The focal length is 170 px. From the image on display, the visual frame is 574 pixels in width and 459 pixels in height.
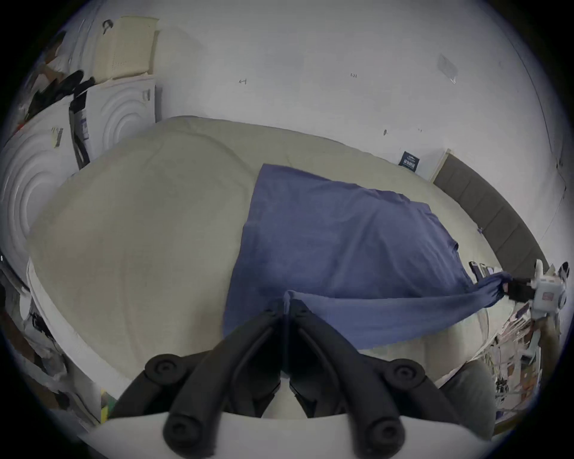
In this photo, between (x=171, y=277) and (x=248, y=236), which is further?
(x=248, y=236)

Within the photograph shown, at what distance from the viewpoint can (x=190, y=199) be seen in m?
0.290

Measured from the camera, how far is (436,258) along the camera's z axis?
0.310 metres

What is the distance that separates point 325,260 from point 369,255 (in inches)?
3.63

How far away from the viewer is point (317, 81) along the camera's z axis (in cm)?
73.5

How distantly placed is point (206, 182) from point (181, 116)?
36.81 inches

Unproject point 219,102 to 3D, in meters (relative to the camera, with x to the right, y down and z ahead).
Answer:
(-0.428, -0.815, 0.822)

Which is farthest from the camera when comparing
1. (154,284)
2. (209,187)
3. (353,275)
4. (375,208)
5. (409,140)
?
(409,140)

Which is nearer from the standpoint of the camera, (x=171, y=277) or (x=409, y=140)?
(x=171, y=277)

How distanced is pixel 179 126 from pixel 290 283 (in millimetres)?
899

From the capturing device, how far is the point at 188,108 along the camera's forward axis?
824 mm

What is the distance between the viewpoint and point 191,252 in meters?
0.219

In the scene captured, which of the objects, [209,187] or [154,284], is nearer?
[154,284]

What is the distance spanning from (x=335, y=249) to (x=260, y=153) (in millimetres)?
391

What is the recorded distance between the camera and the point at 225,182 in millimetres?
347

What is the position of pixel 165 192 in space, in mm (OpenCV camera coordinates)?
(-252, -77, 288)

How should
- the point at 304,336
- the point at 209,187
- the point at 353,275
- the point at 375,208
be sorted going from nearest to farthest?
the point at 304,336 < the point at 353,275 < the point at 209,187 < the point at 375,208

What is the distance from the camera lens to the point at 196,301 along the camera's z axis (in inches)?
6.94

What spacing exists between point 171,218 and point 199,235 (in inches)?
2.79

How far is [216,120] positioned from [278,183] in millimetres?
831

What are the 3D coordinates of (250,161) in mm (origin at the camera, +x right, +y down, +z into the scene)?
(-104, -191, 440)

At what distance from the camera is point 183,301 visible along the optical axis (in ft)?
0.560

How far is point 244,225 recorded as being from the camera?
0.891 ft
